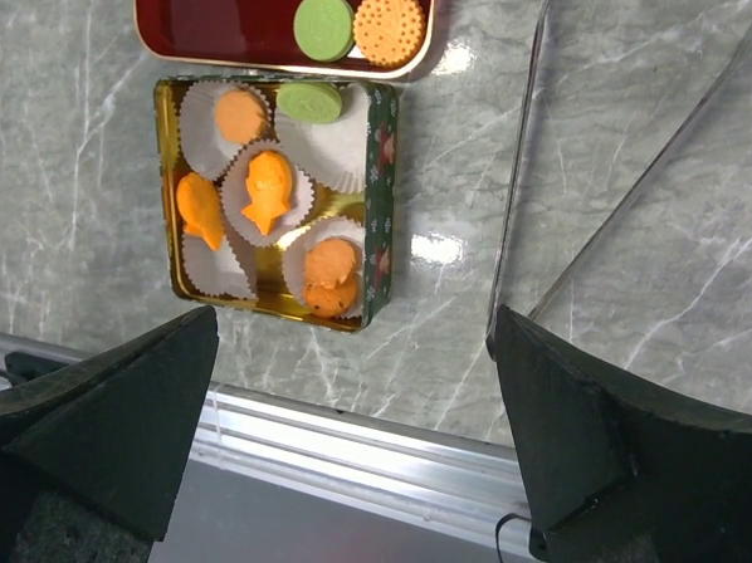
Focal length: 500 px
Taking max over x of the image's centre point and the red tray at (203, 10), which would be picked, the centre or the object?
the centre

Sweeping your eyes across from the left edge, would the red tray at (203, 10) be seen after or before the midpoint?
before

